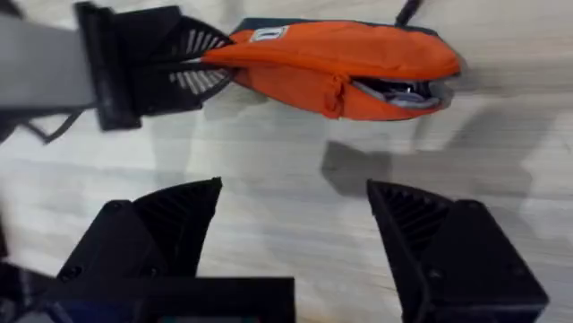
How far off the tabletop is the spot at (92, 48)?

16.4 centimetres.

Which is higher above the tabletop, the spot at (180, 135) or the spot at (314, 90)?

The spot at (314, 90).

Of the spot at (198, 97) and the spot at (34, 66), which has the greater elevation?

The spot at (34, 66).

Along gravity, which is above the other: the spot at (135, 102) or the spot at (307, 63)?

The spot at (135, 102).

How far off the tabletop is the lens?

33.7 centimetres.

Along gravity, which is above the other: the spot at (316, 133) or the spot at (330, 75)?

The spot at (330, 75).

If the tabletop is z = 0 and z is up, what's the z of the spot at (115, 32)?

14.4 centimetres.

